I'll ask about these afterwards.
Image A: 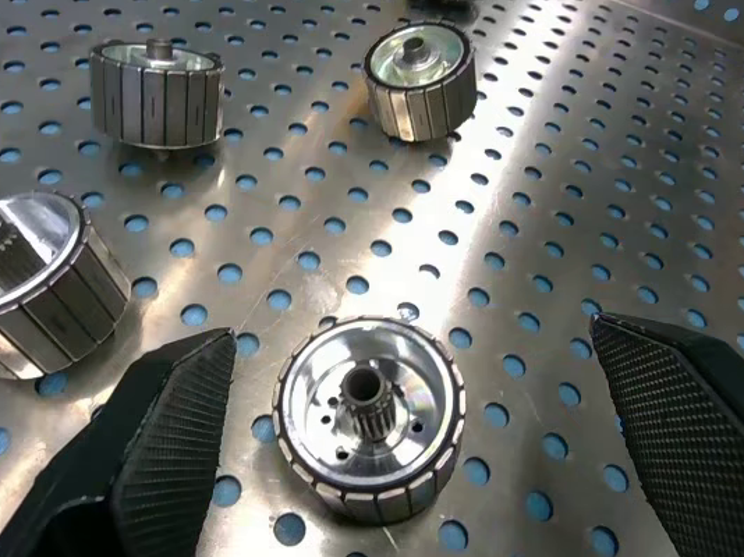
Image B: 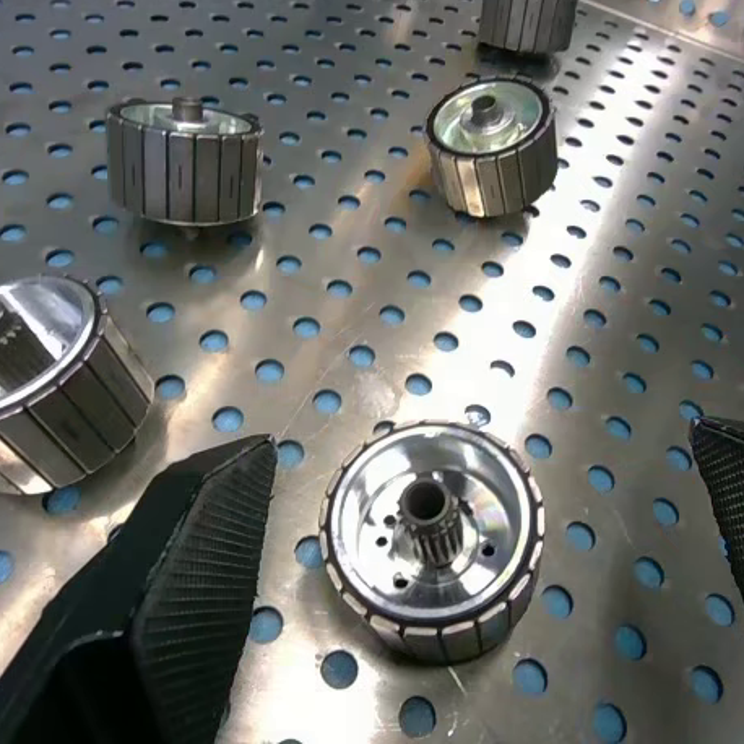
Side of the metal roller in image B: left.
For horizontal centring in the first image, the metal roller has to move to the right.
